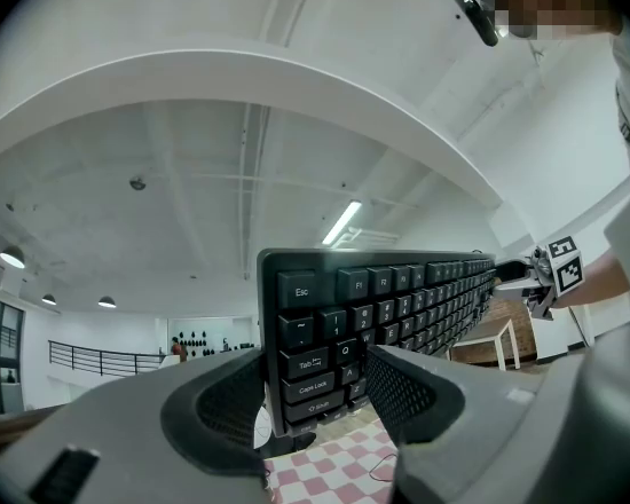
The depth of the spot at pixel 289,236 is 399.1 cm.
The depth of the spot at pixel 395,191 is 293.2 cm.
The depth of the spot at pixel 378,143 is 216.2 cm.
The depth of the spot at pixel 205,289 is 535.0 cm.
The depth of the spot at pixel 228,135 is 186.0 cm.
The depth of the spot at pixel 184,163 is 201.8 cm.
